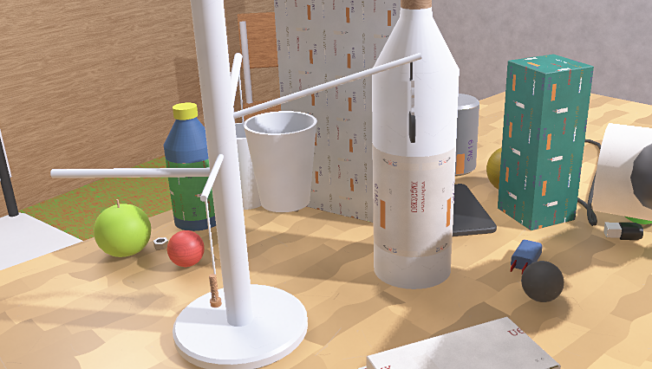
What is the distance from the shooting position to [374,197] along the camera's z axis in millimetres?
729

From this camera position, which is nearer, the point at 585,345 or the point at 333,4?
the point at 585,345

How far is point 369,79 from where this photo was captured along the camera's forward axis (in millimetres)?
809

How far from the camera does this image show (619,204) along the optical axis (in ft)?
1.989

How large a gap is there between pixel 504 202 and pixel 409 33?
0.334 meters

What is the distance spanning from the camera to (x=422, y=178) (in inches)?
26.93

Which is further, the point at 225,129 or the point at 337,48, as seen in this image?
the point at 337,48

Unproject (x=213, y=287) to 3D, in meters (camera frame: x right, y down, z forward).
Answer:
(-0.089, 0.082, 0.541)

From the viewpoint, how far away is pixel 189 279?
2.542 feet

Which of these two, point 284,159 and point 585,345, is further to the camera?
point 284,159

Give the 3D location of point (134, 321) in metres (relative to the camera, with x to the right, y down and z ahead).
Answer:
(-0.197, 0.142, 0.702)

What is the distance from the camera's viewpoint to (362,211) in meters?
0.888

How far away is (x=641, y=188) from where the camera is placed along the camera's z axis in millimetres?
571

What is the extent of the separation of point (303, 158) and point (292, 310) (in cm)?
16.8

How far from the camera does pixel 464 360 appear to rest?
0.508 metres

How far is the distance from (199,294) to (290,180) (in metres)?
0.160

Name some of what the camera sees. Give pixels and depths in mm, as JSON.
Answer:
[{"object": "ball", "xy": [185, 249], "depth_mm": 776}, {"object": "charger", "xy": [525, 255], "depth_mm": 761}, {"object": "bottle", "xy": [420, 165], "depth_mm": 678}, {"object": "cup", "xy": [282, 158], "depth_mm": 734}]

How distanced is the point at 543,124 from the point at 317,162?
290 mm
